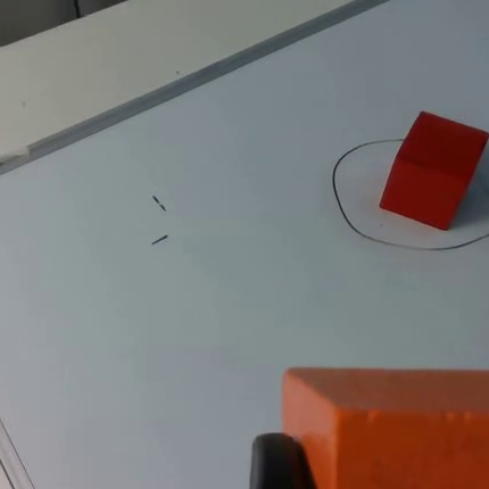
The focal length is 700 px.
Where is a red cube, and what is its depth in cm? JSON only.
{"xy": [431, 173], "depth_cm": 45.0}
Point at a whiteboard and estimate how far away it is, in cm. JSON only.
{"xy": [126, 357], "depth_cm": 43.9}
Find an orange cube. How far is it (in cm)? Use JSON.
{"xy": [424, 457], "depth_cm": 9.2}
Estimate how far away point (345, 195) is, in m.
0.51
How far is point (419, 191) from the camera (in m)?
0.47
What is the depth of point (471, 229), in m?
0.49
